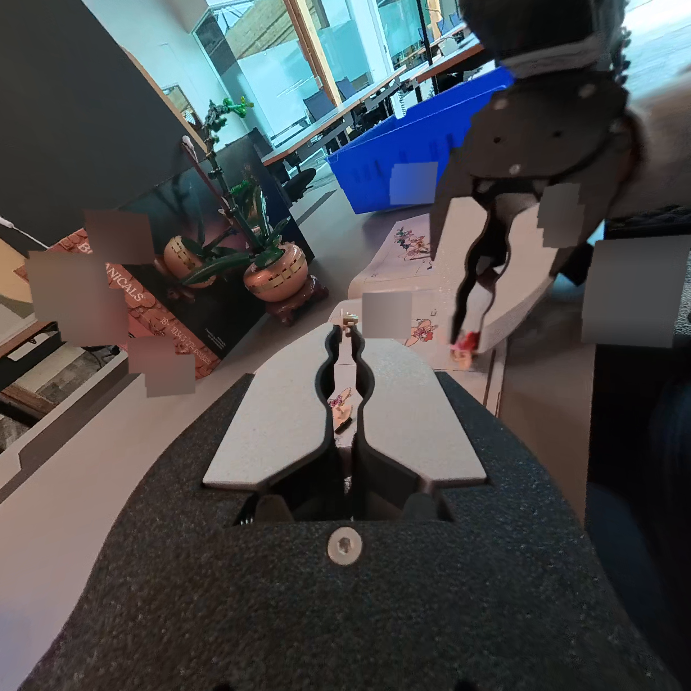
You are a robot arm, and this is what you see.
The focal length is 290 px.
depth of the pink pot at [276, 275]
About 12.8 in

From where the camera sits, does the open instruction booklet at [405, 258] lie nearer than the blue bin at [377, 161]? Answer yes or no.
Yes

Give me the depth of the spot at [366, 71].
About 193.5 in

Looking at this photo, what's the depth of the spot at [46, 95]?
About 13.7 in

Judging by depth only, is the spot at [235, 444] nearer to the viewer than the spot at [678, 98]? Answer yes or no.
Yes

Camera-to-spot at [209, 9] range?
About 149.2 in

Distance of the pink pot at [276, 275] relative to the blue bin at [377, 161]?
About 9.7 in

